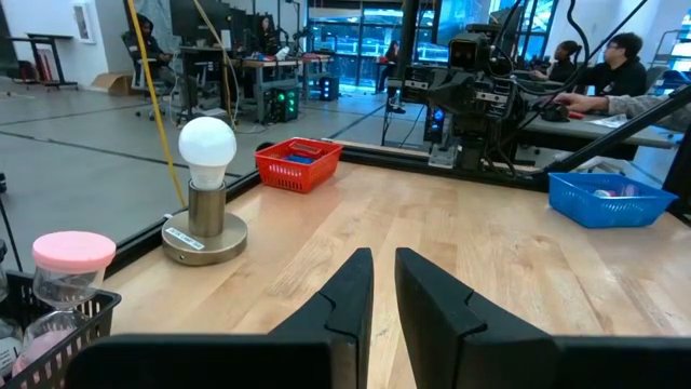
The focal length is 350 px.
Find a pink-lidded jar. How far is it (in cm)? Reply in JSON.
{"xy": [72, 253], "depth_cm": 21.8}
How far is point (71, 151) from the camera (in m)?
3.232
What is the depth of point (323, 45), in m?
4.531
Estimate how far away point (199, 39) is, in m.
3.677
